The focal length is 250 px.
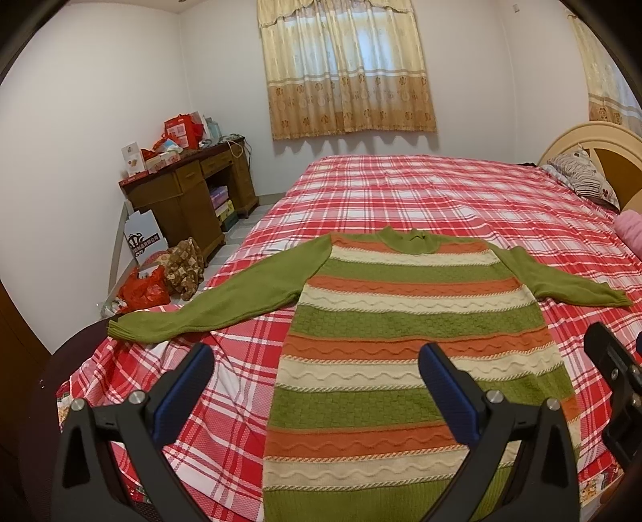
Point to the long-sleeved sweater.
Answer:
(417, 337)

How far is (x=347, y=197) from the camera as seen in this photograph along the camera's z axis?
2.426ft

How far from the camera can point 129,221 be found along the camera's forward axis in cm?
140.2

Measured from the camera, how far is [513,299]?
12.12 inches

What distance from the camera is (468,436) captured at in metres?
0.055

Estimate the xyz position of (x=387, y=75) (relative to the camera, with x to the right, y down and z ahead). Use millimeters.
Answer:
(643, -1722, 1551)

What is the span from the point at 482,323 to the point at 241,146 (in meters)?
2.422

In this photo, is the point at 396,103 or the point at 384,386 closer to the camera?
the point at 384,386

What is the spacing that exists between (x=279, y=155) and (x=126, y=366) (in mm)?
2335

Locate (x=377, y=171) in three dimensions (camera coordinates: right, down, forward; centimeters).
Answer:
(29.0, -46.2, 101.6)

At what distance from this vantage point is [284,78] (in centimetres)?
170.1

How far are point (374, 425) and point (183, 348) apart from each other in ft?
0.971

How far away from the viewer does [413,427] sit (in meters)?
0.213

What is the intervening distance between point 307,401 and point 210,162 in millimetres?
1924

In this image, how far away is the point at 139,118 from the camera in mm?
1347

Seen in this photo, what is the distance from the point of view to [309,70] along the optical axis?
1628 millimetres

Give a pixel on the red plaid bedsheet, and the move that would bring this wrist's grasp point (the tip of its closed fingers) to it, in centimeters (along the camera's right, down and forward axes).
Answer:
[401,192], offset (29.5, -30.5, 62.6)

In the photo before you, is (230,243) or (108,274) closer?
(108,274)
